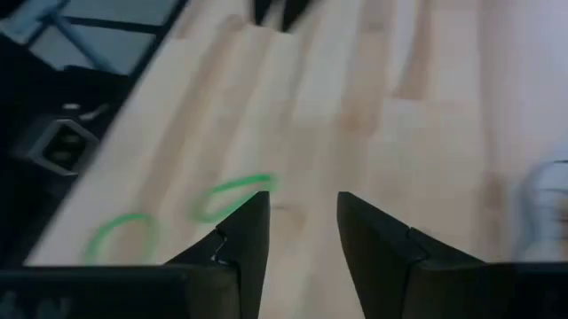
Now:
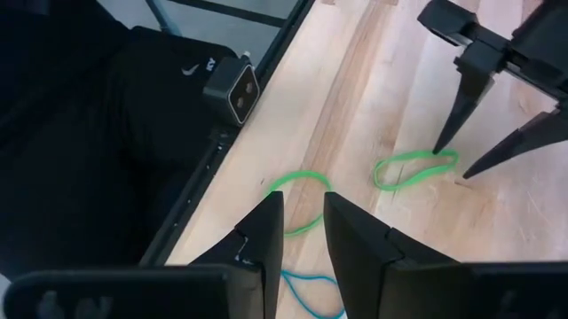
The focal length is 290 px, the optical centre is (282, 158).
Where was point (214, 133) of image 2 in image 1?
[52, 187]
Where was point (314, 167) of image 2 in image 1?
[143, 208]
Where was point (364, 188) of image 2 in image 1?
[186, 223]
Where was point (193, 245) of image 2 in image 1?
hidden
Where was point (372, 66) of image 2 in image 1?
[210, 98]
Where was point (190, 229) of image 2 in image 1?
hidden
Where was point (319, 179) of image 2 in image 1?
[146, 220]
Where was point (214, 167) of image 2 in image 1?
[50, 221]
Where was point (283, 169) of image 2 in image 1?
[114, 214]
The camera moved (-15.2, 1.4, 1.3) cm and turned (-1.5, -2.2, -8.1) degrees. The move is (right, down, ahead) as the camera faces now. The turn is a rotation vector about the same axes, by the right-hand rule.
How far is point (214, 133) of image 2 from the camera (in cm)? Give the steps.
In image 1: (52, 187)
Lens distortion: small
With the camera's turn undone = (52, 187) rotated by (1.5, 2.2, 8.1) degrees = (69, 148)
Shift in x = 69 - 214 = -145 px
Pixels from centre = 69 - 282 = -213 px
Depth = (focal length × move right - pixels from centre × move ahead) / shift = (290 × (-15.2) - (-213) × 1.3) / (-145) = (-4408 - (-276.9)) / (-145) = -4131.1 / (-145) = 28.5 cm
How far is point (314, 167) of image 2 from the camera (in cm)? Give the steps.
In image 1: (143, 208)
Lens distortion: small
With the camera's turn undone = (143, 208) rotated by (1.5, 2.2, 8.1) degrees = (152, 181)
Shift in x = 152 - 314 = -162 px
Pixels from centre = 152 - 282 = -130 px
Depth = (focal length × move right - pixels from centre × move ahead) / shift = (290 × (-15.2) - (-130) × 1.3) / (-162) = (-4408 - (-169)) / (-162) = -4239 / (-162) = 26.2 cm
